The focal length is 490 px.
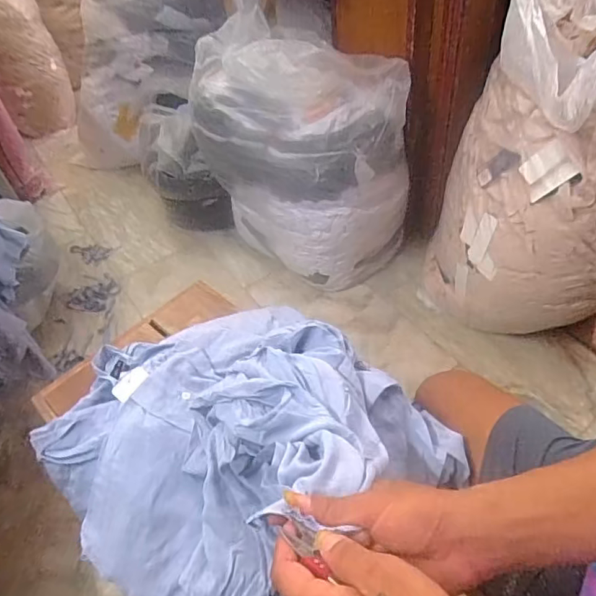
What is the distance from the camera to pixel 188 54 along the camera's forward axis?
175.8cm

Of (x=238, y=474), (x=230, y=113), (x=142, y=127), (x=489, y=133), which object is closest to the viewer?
(x=238, y=474)

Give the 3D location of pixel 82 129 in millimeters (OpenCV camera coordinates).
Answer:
(-866, -685, 1988)

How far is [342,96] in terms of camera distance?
1.160 m

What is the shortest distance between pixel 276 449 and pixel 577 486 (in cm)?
25.6

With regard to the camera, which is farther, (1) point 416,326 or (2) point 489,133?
(1) point 416,326

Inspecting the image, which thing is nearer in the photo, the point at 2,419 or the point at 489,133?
the point at 489,133

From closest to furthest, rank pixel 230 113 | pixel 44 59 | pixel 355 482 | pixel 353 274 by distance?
pixel 355 482
pixel 230 113
pixel 353 274
pixel 44 59

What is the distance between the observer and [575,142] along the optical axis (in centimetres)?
88.5

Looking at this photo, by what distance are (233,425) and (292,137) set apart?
33.93 inches

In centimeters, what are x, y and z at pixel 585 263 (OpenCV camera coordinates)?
(58.2, -7.1, 98.1)

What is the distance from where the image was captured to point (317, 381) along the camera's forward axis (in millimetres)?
559

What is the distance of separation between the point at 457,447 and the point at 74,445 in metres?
0.488

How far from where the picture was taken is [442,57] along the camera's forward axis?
3.967ft

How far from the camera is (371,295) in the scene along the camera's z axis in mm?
1476

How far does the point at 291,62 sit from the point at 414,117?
340 millimetres

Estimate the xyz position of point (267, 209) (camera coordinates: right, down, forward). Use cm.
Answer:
(-8.3, -25.3, 138.4)

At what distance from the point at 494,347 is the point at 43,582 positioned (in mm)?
1129

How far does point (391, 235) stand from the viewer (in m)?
1.433

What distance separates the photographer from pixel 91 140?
2003 mm

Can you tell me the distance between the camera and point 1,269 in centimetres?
103.2

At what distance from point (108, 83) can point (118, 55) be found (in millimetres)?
108
